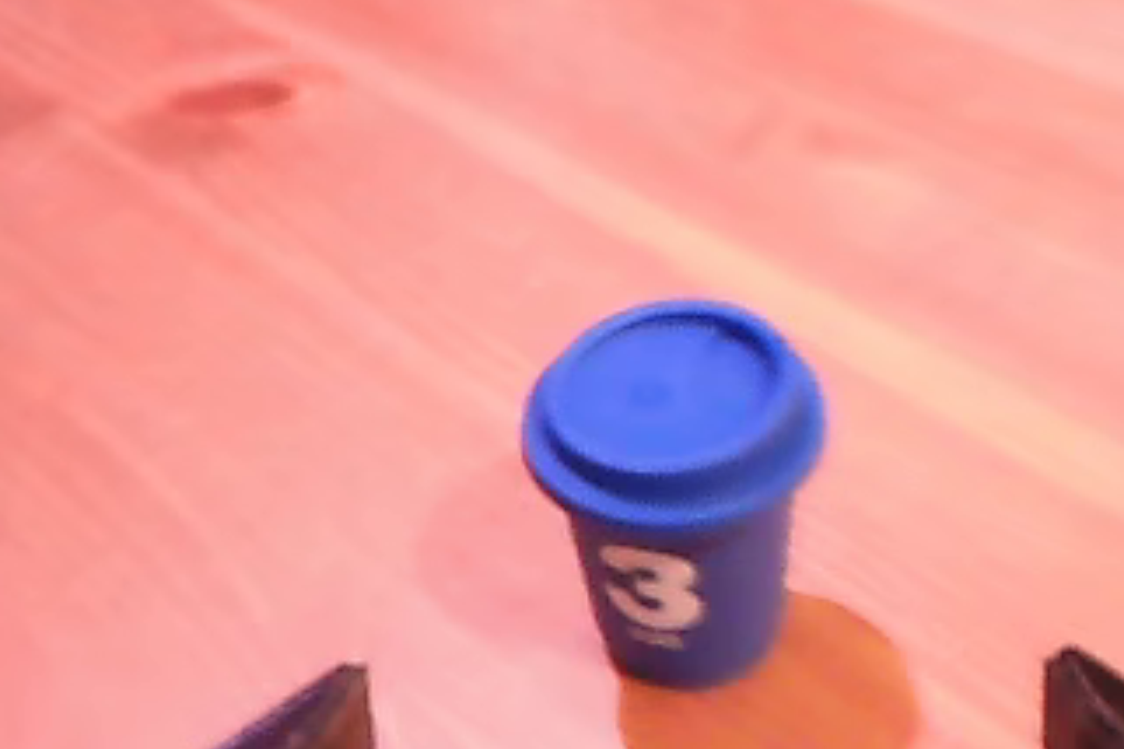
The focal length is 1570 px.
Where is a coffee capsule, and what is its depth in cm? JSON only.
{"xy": [670, 502], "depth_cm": 17.7}
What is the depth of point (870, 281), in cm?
26.8
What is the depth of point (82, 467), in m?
0.25
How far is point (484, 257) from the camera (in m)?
0.28
